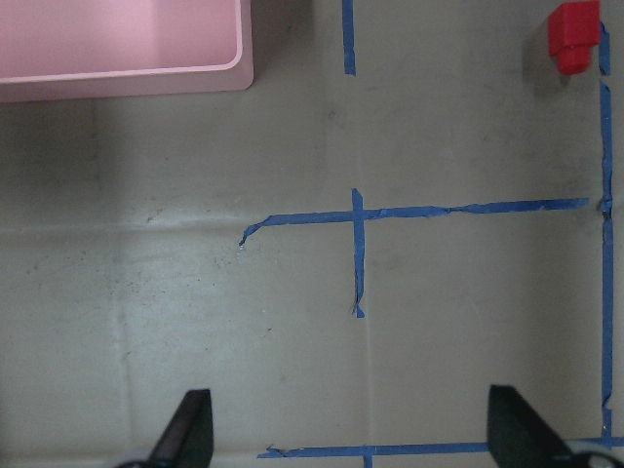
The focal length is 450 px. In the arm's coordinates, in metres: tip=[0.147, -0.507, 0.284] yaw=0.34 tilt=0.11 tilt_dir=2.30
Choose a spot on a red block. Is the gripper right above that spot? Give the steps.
Red block: at (575, 21)
Going straight down, the gripper lands at: (339, 288)
Gap right in the image ≈ 0.210 m
Gap up in the image ≈ 0.236 m
Image right, in the arm's axes = (cos(yaw), sin(yaw)) = (cos(0.34), sin(0.34)) = (0.943, 0.333)
Image up, in the arm's axes = (-sin(yaw), cos(yaw)) = (-0.333, 0.943)
Move = gap right × image right + gap up × image up = 0.210 × (0.943, 0.333) + 0.236 × (-0.333, 0.943) = (0.119, 0.292) m
Target = tip + move = (0.147, -0.507) + (0.119, 0.292) = (0.266, -0.215) m
Distance to move = √(0.119² + 0.292²) = 0.315 m
Lined up (within 0.02 m)? 0.315 ≥ 0.02, so no
